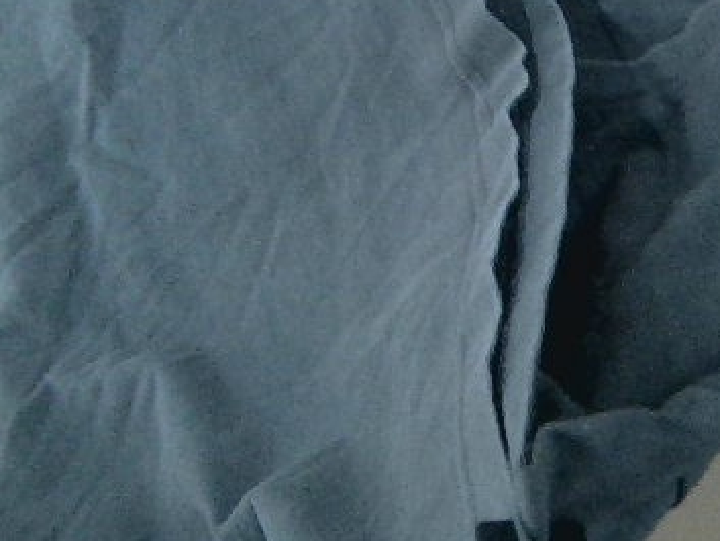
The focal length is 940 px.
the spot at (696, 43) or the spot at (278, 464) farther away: spot at (278, 464)
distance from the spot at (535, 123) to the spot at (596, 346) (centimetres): 5.8
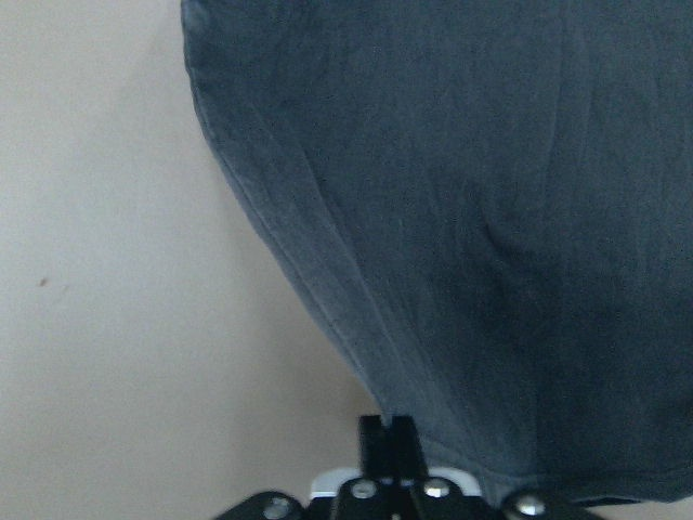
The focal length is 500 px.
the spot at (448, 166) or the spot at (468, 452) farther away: spot at (448, 166)
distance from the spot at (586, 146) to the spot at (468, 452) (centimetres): 17.5
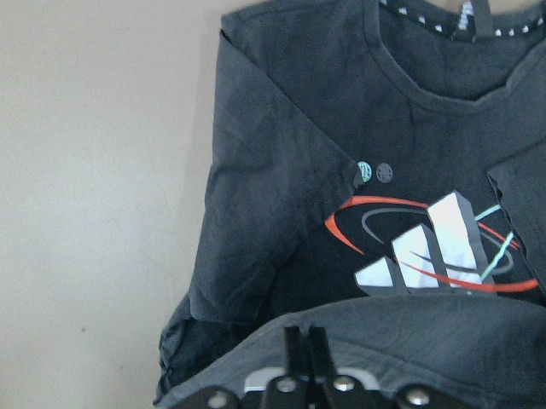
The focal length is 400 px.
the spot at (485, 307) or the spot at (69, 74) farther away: spot at (69, 74)
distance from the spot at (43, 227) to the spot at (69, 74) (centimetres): 12.9
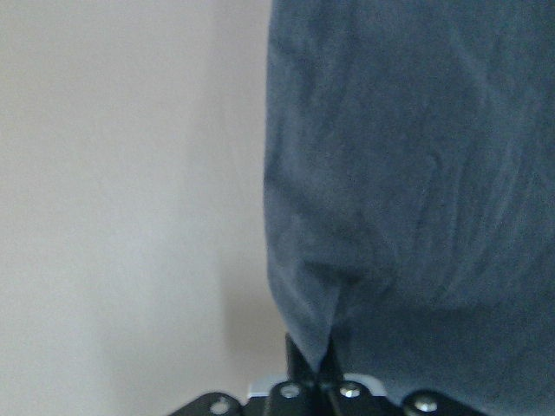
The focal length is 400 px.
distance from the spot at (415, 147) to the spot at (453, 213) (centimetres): 3.2
